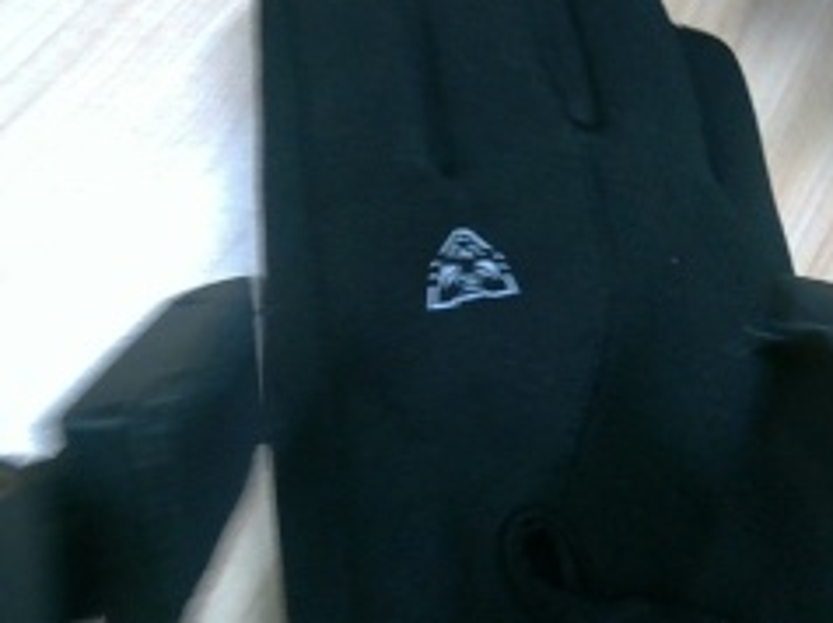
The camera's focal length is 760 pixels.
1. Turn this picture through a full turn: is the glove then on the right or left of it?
right
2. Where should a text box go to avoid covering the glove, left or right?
left
